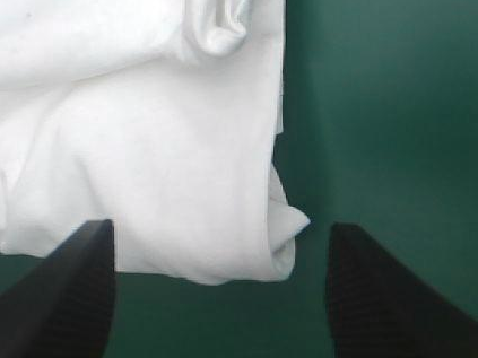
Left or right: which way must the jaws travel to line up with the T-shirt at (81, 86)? left
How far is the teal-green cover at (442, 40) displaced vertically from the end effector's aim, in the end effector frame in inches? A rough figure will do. 1 up
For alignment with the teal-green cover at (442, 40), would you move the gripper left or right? right
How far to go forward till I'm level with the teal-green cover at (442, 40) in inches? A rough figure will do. 4
